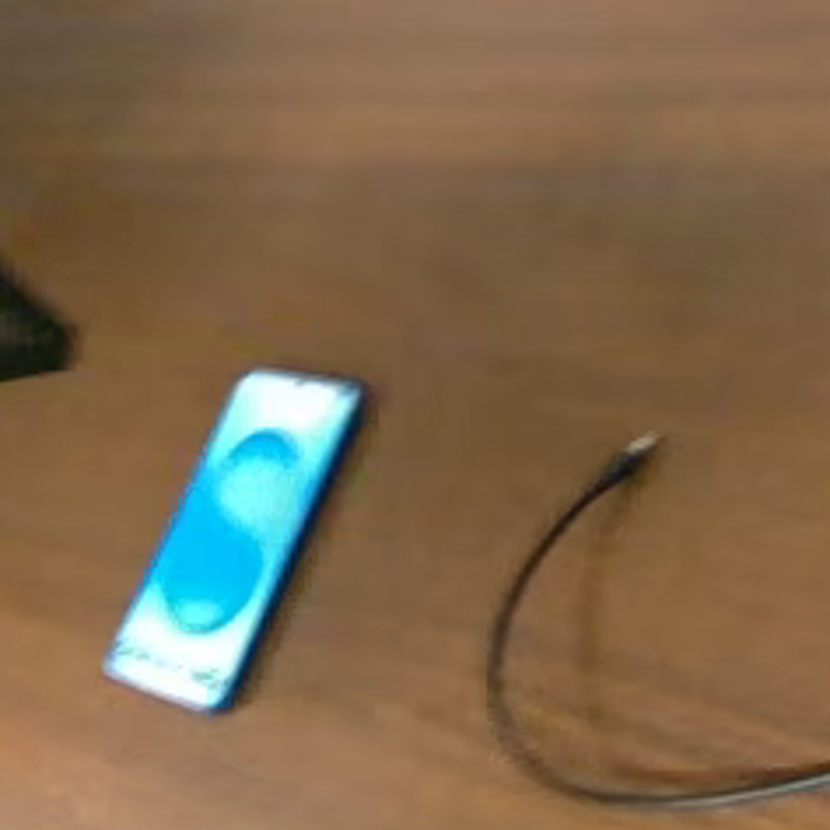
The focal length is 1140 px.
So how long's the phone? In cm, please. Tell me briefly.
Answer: close to 15.9 cm
